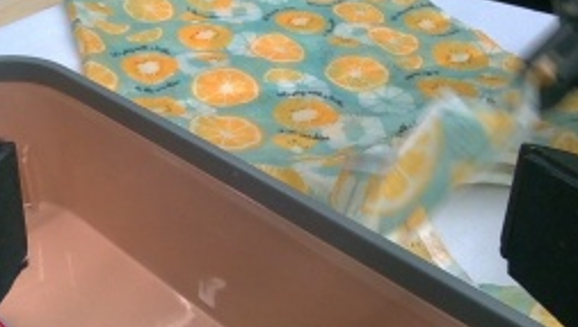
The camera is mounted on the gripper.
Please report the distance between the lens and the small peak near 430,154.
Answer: 9.9 in
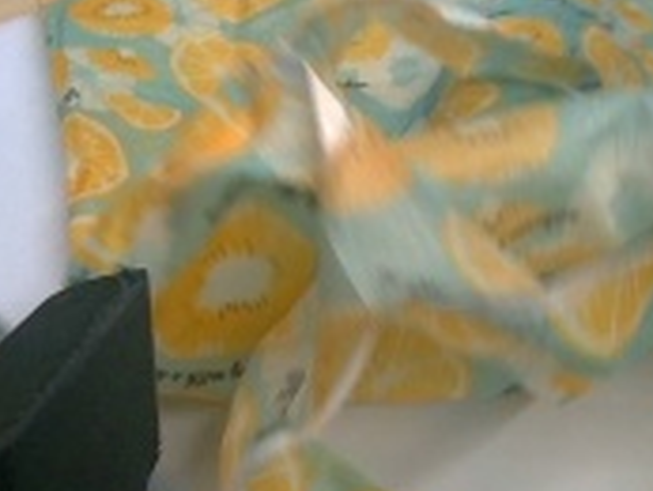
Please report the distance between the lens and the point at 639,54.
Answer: 16.9 in
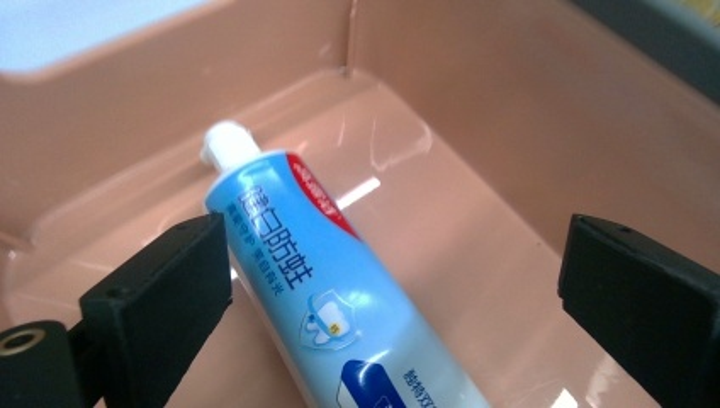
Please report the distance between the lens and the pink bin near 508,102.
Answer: 5.2 in
